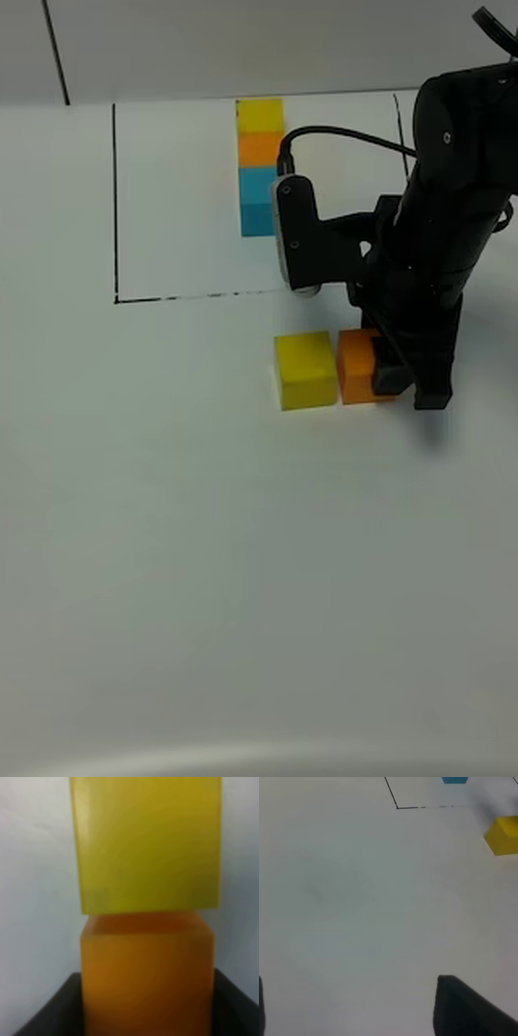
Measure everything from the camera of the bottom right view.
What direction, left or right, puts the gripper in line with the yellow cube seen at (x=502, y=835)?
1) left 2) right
2
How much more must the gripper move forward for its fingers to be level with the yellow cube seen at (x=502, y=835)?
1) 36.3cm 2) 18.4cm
1
